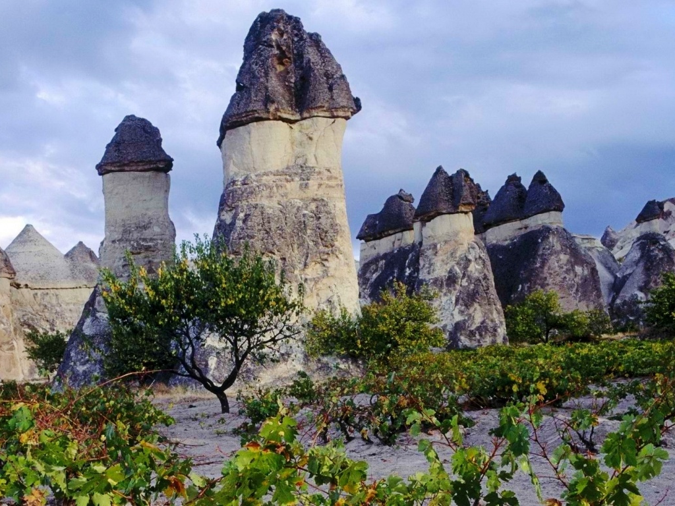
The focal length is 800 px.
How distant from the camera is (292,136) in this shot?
17305mm

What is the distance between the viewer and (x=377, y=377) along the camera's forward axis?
943cm

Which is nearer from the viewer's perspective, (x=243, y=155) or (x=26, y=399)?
(x=26, y=399)

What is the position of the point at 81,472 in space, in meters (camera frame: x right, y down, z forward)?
(-1.23, 1.05, 3.77)

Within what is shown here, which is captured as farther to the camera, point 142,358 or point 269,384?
point 269,384

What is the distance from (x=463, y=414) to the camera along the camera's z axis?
8724 mm

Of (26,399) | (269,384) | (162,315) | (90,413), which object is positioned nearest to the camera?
(26,399)

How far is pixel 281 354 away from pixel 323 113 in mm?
5382

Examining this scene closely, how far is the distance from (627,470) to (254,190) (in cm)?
1405

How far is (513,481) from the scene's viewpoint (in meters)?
6.00

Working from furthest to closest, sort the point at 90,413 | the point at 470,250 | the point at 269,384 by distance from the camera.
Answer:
the point at 470,250 → the point at 269,384 → the point at 90,413

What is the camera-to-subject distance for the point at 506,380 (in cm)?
904

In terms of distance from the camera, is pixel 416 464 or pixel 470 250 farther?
pixel 470 250

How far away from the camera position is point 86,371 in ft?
55.9

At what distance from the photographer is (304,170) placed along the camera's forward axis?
17.1m

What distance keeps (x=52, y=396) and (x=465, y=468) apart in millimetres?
5338

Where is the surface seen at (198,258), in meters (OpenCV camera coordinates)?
(-2.30, 0.09, 13.09)

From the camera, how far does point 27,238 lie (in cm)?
2899

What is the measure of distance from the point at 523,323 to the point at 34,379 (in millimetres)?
15355

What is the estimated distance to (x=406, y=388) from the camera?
25.4ft

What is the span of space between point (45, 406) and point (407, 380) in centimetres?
427

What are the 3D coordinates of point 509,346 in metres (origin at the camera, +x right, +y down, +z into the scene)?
(4.36, 2.36, 20.35)

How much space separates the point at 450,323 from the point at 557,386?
15.0 metres
